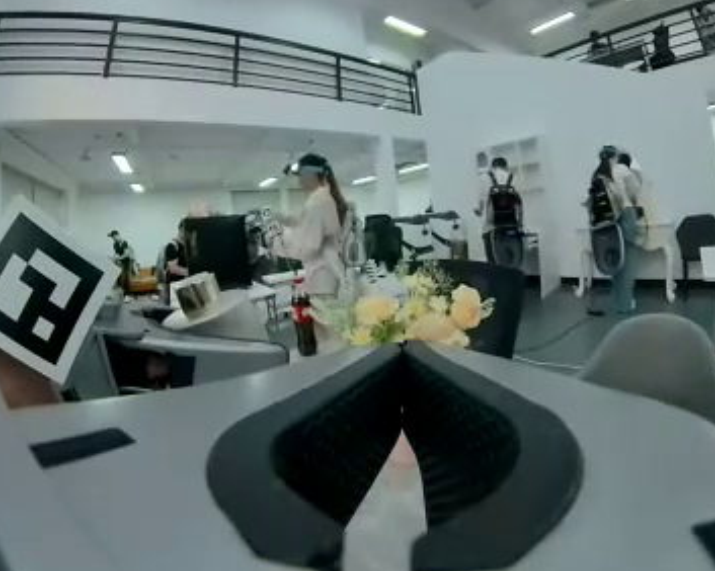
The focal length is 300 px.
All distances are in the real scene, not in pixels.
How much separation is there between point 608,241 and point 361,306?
2.948m

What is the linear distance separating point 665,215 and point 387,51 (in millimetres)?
5000

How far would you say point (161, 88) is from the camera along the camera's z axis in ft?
8.465

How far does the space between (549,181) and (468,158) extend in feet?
3.895

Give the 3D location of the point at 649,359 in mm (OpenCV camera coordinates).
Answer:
(702, 239, 589)

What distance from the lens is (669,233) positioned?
6.567ft

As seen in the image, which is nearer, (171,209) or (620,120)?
(620,120)

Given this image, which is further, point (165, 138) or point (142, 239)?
point (142, 239)

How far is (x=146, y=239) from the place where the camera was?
5.535 metres

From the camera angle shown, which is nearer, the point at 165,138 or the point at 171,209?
the point at 165,138

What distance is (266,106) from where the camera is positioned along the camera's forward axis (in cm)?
319.4

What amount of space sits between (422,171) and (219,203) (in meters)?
4.293

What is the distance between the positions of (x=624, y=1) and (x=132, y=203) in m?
10.928

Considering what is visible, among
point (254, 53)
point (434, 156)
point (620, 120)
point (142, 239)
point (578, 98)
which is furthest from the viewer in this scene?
point (142, 239)

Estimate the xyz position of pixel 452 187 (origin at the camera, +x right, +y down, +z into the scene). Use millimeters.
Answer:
(1351, -1360, 4047)

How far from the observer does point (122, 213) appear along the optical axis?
17.121ft

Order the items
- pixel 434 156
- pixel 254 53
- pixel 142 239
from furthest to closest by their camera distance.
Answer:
pixel 142 239, pixel 434 156, pixel 254 53

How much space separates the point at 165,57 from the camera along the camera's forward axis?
8.616 feet

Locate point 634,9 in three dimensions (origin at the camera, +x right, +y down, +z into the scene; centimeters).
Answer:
(559.0, -516.6, 291.2)

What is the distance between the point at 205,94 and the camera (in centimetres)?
282.1

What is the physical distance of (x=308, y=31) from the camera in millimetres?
3378

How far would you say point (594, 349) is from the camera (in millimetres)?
1882

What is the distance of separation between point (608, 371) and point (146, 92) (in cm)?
407.1
